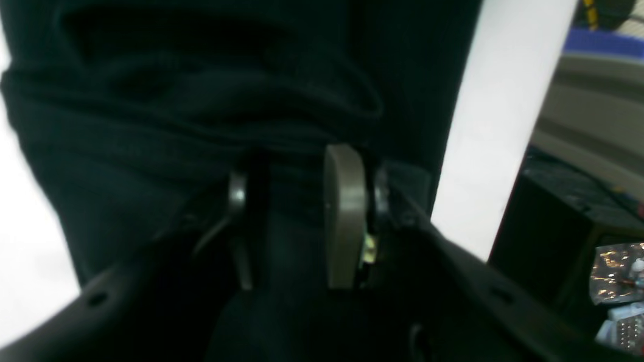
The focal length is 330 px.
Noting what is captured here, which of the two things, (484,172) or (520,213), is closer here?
(484,172)

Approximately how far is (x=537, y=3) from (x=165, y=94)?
0.463ft

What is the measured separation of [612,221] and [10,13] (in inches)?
24.57

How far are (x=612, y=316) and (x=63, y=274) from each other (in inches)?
25.77

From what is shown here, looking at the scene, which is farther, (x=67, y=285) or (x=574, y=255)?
(x=574, y=255)

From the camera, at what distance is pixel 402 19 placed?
12.6 centimetres

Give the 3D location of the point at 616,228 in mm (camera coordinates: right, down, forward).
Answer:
(387, 63, 450)

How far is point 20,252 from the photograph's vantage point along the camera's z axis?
166 mm

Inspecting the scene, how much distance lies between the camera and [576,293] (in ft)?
1.612

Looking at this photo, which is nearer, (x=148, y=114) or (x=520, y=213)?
(x=148, y=114)

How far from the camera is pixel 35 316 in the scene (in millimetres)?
185

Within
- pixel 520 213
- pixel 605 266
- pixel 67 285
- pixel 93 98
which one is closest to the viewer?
pixel 93 98

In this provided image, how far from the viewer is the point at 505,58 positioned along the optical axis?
5.16 inches

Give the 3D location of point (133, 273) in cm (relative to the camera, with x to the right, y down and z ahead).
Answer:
(-3.8, 1.9, 6.5)

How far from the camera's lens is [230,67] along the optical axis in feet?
0.404

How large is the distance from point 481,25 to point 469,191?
0.068m

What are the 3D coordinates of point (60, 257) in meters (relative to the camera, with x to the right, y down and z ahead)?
(-0.137, 0.040, 0.165)

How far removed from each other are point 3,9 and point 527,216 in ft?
2.368

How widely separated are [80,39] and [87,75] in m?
0.012

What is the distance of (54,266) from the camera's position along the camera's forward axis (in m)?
0.168

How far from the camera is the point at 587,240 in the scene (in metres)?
0.482

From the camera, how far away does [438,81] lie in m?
0.134

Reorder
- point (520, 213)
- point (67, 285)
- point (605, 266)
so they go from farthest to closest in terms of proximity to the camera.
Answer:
point (520, 213) > point (605, 266) > point (67, 285)
